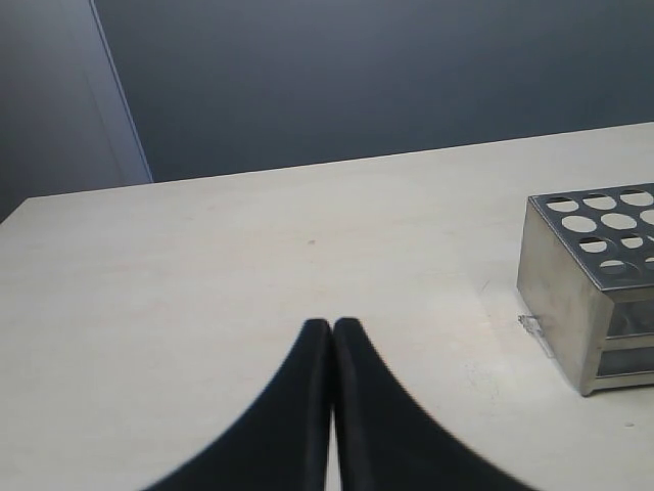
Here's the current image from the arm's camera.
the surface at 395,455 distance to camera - 2.6 inches.
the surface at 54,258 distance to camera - 22.4 inches.
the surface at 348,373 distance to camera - 3.5 inches.
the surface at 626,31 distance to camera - 36.9 inches.
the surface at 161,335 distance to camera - 17.1 inches.
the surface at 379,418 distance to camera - 3.0 inches.
